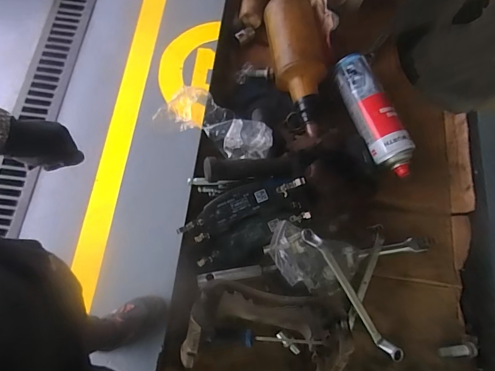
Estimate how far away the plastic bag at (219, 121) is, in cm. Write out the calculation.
Edge pixels: (170, 99), (271, 153)
Actual size parallel to the image plane ≈ 18.5 cm
Apparent size = √((271 - 170)² + (153 - 99)²) = 115 px
Focal length ≈ 370 px
Distance from the camera = focal length × actual size / apparent size = 370 × 18.5 / 115 = 59.5 cm
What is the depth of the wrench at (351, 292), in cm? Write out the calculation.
Edge pixels: (304, 229), (398, 361)
Actual size parallel to the image plane ≈ 22.9 cm
Apparent size = √((398 - 304)² + (361 - 229)²) = 162 px
Distance from the camera = focal length × actual size / apparent size = 370 × 22.9 / 162 = 52.3 cm
